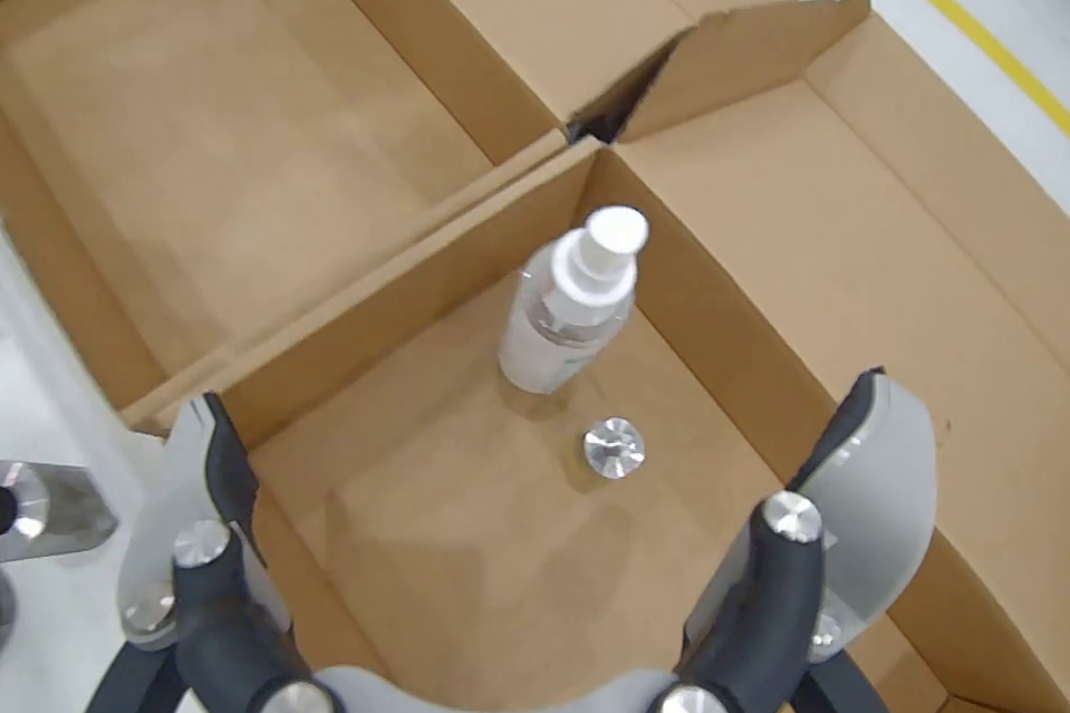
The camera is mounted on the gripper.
- How wide must the gripper open to fit around the small metal disc? In cm, please. Roughly is fine. Just the number.
= 3
- In this image, which is closer: the upright spray bottle or the small metal disc?
= upright spray bottle
